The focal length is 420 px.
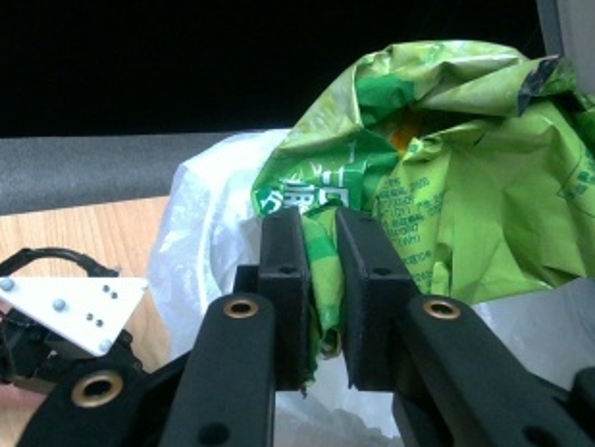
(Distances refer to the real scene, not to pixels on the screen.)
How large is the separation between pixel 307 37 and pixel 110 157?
71.7 centimetres

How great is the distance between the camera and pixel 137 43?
1105mm

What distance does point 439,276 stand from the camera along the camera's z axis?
11.6 cm

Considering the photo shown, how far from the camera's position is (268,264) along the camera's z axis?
0.081 m

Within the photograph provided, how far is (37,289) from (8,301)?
0.58 inches

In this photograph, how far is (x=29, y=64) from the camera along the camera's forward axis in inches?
41.53

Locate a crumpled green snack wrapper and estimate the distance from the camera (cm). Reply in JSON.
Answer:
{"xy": [463, 176], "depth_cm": 11.7}

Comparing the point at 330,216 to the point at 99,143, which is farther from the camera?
the point at 99,143

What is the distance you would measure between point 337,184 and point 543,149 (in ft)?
0.171

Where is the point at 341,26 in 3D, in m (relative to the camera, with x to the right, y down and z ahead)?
(0.130, -0.588, 1.254)

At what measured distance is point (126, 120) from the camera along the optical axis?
4.222 ft

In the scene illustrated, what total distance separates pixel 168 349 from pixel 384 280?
35.5 centimetres

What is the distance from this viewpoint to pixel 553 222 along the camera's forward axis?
11.0 cm

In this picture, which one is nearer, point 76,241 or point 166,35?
point 76,241

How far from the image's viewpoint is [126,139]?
1.388m

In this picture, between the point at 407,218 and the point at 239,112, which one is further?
the point at 239,112

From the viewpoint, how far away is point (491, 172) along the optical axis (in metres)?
0.117

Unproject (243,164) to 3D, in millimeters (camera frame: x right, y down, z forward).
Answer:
(-27, -29, 207)

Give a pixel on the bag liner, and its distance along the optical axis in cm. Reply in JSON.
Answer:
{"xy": [205, 234], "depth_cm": 17.1}
